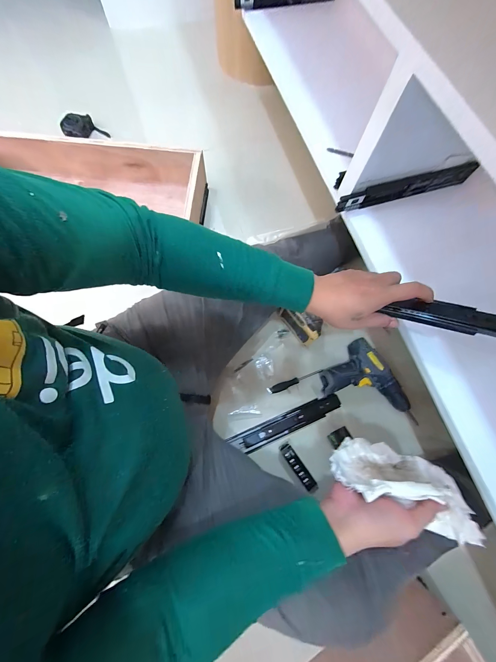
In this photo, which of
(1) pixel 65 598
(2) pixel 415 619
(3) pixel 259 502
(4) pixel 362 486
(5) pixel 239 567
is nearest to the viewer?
(1) pixel 65 598

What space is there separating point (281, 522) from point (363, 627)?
0.163 m

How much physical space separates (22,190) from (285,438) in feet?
1.910

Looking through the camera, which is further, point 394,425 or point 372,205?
point 394,425

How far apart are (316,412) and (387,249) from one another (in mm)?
391

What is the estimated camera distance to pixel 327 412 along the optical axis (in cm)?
59.3

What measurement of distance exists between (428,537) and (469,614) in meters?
0.189

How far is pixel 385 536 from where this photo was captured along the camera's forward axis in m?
0.297

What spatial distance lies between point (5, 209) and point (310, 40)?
969 mm

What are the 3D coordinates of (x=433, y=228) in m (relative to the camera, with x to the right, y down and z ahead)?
(0.399, -0.221, 0.540)

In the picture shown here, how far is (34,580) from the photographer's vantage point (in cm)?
18.2

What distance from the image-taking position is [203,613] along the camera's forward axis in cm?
26.2

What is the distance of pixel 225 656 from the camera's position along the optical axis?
19.92 inches

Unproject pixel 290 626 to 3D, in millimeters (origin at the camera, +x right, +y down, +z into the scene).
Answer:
(56, 393, 335)

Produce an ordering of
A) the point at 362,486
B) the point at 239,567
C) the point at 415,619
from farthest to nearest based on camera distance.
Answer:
1. the point at 415,619
2. the point at 362,486
3. the point at 239,567

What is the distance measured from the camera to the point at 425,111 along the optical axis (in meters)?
0.371

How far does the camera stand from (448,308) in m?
0.352

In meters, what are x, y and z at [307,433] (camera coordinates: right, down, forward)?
(0.140, 0.241, 0.589)

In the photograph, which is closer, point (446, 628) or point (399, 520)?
point (399, 520)

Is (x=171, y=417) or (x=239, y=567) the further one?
(x=171, y=417)

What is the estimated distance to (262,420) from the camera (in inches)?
23.02

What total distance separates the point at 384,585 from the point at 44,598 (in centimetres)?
38.6

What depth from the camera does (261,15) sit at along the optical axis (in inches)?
27.87
